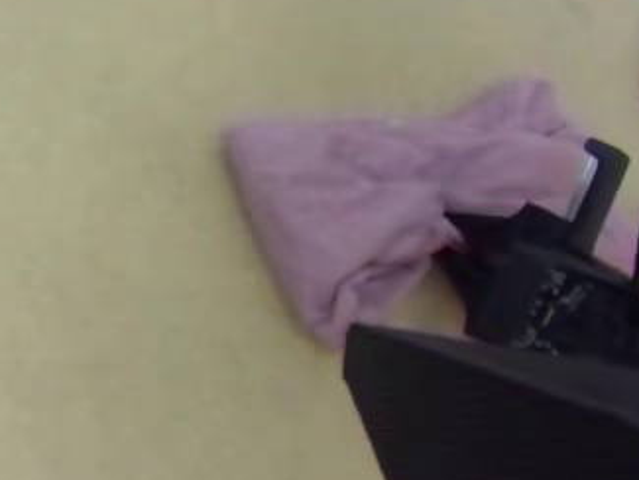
Based on this photo, what's the distance between pixel (276,144) and pixel (466,103) in mm? Reply in plain English. Going straight from pixel (276,144) to pixel (466,103) covers 175 millimetres.
Based on this photo, what's the distance between pixel (417,435) and pixel (87,451) in mm? Reply in plain English. Going straight from pixel (417,435) to pixel (87,451) covers 252 millimetres.
Based on this photo, what's the distance between pixel (329,317) and pixel (443,431) in mm? Reply in plain English. Going straight from pixel (329,317) to pixel (443,431) covers 273 millimetres.
Of pixel (276,144) and pixel (443,431), which is a longer way from the camera? Reply in plain English. In this photo, of pixel (276,144) and pixel (443,431), the more distant one is pixel (276,144).
I need to know: is pixel (87,451) nearer the camera than pixel (466,103) is? (yes/no) Yes
From this vantage point, how far off is pixel (93,48) in mm? Reply in plain English. From the lens, pixel (93,48) is about 361 millimetres away.
Distance of pixel (417,435) from the lens in mm? Reply in plain English. By my estimate, pixel (417,435) is 90 millimetres from the camera.
From where this photo was taken, how far away is pixel (329,317) in mm? Reply in plain English. Measured from the camera, pixel (329,317) is 356 millimetres away.
